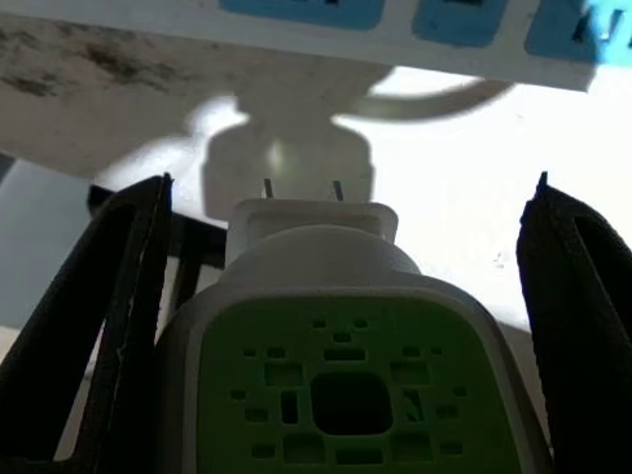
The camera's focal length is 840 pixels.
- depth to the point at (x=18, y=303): 38.9 inches
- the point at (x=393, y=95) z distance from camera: 8.9 inches
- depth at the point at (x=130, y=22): 7.1 inches
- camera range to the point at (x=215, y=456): 3.3 inches
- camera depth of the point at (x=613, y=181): 9.7 inches
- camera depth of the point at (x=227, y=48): 8.5 inches
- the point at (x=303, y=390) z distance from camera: 3.6 inches
